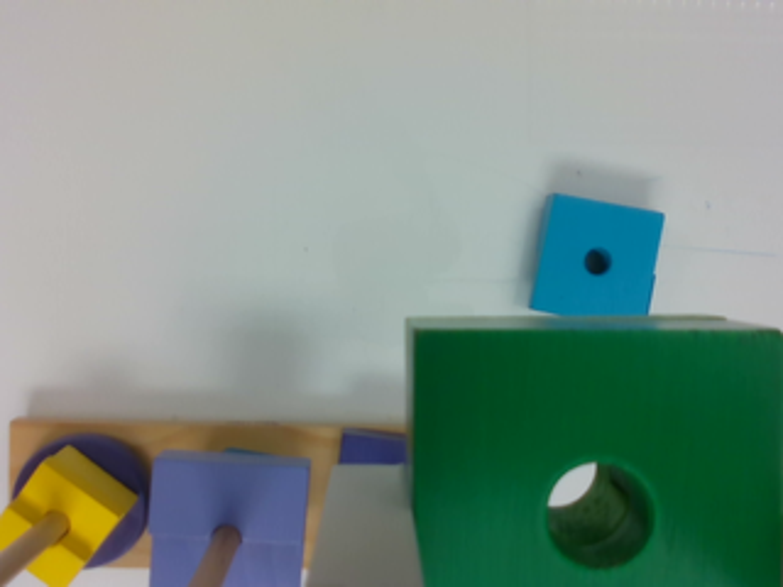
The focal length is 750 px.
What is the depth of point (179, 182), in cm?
46.2
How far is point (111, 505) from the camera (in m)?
0.39
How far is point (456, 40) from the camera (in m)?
0.47
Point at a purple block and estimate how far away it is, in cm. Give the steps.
Pixel: (253, 495)
Endpoints: (150, 517), (304, 524)
Size in pixels = sqrt((304 - 150)^2 + (524 - 517)^2) = 154 px
Physical size: about 7.6 cm
Depth = focal length * physical size / size in pixels = 750 * 7.6 / 154 = 37.0 cm
